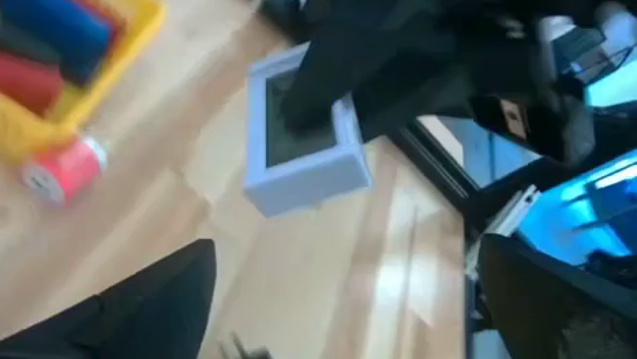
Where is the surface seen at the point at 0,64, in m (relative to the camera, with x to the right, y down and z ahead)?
(-0.175, -0.063, 0.238)

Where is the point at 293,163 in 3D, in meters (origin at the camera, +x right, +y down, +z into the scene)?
(-0.007, -0.005, 0.128)

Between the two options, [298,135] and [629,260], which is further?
[629,260]

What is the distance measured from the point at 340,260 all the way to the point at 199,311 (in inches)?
13.03

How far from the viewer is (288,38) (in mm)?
550

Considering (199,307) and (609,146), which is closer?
(199,307)

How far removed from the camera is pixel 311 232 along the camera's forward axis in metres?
0.407

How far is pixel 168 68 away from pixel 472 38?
0.297m

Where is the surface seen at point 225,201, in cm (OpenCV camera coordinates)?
(-7.5, 1.7, 35.4)

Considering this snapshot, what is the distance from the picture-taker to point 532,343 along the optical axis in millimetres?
86

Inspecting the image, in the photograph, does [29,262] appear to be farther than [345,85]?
Yes

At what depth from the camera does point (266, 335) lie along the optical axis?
320 millimetres

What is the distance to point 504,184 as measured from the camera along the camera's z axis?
2.048 ft

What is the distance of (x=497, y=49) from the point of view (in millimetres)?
144

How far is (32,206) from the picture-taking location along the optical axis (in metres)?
0.250

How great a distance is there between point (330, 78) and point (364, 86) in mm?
23

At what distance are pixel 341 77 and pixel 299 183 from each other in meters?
0.035

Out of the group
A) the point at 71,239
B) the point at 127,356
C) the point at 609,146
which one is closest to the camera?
the point at 127,356

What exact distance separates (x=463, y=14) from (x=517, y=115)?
0.057 metres

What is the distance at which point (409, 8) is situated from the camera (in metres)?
0.128

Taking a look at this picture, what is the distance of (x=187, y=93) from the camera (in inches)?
15.06

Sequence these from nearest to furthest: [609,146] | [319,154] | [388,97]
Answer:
[319,154] < [388,97] < [609,146]

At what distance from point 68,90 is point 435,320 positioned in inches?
16.10
